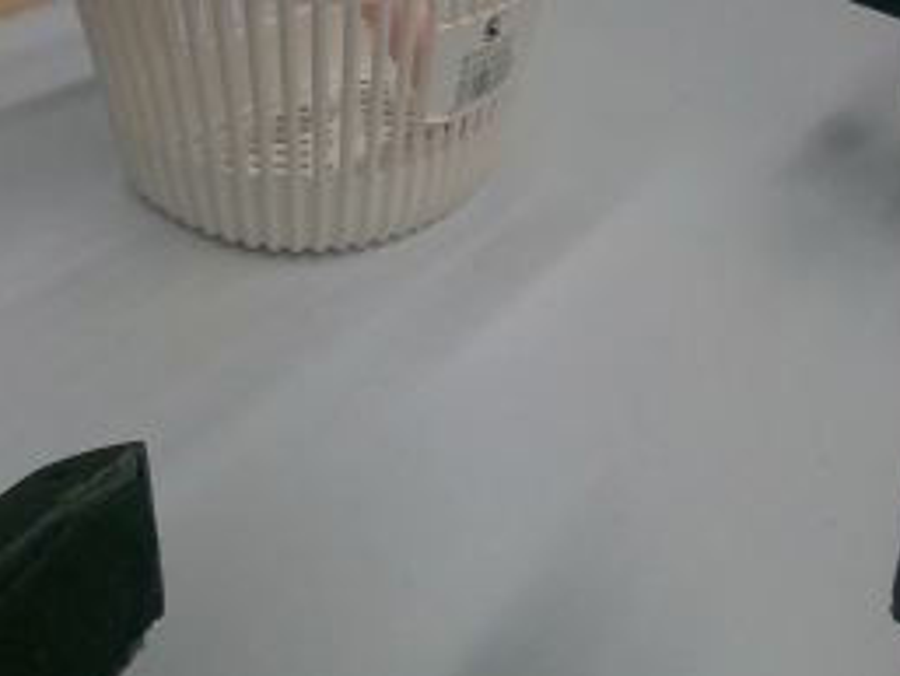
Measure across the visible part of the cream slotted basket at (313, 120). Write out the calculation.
Physical span ~ 12.7 cm
Opposite edges: (113, 126), (506, 126)
Apparent span = 506 - 113 = 393 px
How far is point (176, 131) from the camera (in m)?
0.220
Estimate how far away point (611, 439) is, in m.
0.223
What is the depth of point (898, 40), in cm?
44.9
